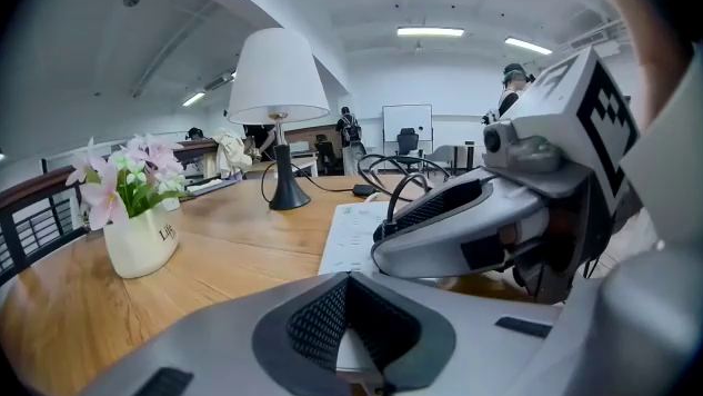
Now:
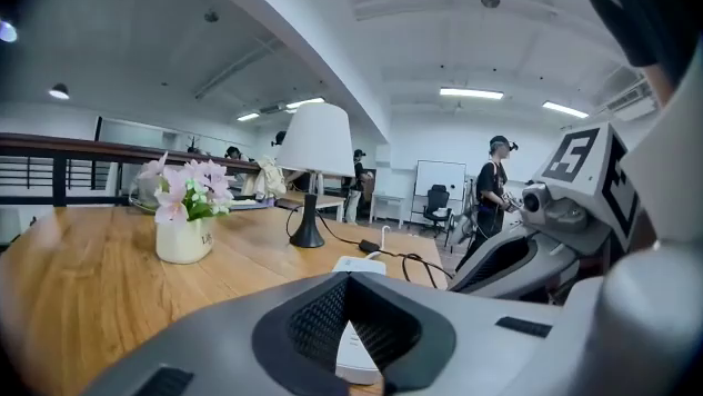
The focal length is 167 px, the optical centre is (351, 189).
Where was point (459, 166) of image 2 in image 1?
[424, 107]
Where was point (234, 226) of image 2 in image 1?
[202, 211]
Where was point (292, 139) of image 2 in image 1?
[242, 81]
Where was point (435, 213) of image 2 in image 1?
[408, 156]
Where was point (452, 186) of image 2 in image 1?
[420, 127]
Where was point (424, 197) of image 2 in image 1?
[395, 142]
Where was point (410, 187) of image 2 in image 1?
[379, 135]
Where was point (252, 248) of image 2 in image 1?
[227, 227]
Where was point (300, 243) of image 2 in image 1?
[282, 205]
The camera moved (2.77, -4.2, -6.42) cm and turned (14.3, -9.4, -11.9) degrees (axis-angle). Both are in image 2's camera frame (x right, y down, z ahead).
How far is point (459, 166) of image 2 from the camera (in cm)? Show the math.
Same point in image 1: (424, 107)
Lens distortion: too large to triangulate
Depth by eye ≈ 369.8 cm
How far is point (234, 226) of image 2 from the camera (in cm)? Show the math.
Same point in image 1: (202, 211)
Lens distortion: too large to triangulate
Depth by eye ≈ 45.8 cm
